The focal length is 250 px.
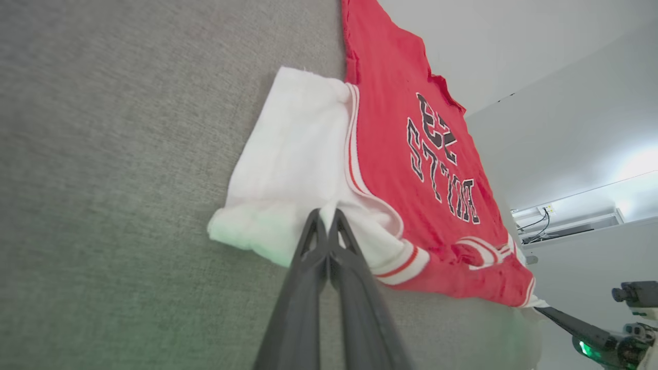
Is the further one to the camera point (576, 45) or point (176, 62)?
point (576, 45)

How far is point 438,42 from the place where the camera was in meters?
0.60

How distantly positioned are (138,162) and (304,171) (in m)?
0.07

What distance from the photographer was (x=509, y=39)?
590 mm

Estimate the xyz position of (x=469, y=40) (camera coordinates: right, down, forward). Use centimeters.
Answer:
(33.5, -32.6, 59.5)

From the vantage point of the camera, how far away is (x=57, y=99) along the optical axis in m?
0.09

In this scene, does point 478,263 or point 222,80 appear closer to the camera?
point 222,80

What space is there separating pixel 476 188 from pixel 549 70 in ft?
1.93

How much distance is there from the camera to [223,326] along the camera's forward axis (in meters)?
0.11

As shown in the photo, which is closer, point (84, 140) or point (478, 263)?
point (84, 140)

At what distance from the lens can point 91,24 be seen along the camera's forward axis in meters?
0.10

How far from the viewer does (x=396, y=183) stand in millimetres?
204

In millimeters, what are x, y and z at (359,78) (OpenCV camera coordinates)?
(26, -83, 213)

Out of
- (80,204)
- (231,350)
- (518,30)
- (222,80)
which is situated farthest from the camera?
(518,30)

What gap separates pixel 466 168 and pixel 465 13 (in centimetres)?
41.8

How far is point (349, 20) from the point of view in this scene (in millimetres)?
243

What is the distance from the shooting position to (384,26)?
29.9 centimetres

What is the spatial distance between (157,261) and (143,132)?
0.174 ft

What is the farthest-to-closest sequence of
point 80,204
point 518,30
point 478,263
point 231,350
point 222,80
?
point 518,30
point 478,263
point 222,80
point 231,350
point 80,204

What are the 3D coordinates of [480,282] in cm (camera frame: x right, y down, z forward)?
(14.0, 9.6, 23.1)

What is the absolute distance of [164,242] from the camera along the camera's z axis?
0.10 meters

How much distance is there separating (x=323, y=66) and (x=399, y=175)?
106 millimetres

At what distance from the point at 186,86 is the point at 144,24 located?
0.114ft
